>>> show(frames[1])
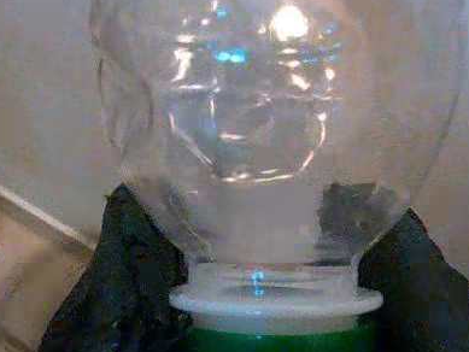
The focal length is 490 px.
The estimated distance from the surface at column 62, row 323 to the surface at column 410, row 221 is 2 inches.
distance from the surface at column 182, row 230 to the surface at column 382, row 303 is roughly 1 inch
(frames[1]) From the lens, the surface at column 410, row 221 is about 3 inches away.
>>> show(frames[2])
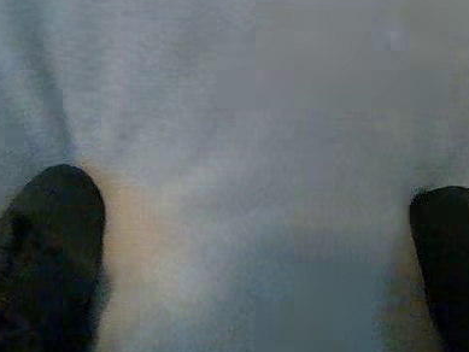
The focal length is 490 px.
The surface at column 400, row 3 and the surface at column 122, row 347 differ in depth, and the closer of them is the surface at column 122, row 347.
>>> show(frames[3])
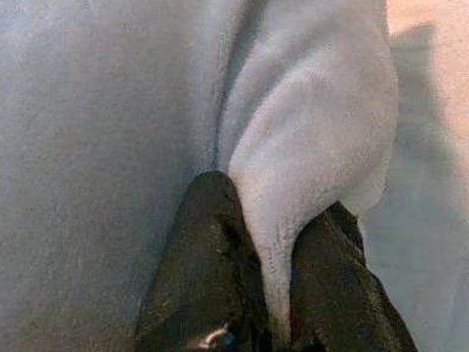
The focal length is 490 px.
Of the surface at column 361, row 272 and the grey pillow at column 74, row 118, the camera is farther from the grey pillow at column 74, row 118.
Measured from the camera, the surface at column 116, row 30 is 4 inches away.
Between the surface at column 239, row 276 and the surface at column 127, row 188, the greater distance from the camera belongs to the surface at column 127, row 188.
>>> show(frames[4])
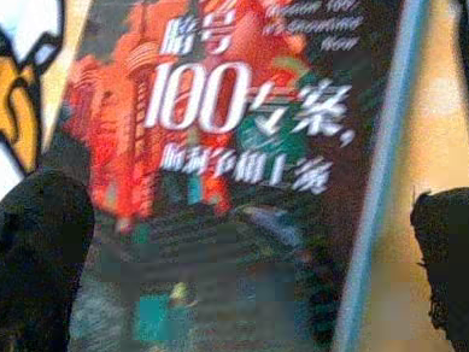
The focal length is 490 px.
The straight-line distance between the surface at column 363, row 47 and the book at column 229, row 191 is 2 inches.
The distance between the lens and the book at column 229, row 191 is 6 inches.
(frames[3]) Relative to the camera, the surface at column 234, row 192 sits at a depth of 3 inches.
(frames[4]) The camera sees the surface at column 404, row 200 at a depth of 5 inches.
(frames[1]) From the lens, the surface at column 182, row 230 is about 3 inches away.
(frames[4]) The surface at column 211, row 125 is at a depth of 6 inches.
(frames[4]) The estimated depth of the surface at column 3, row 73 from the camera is 10 inches.
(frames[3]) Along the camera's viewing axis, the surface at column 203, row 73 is 4 inches out.
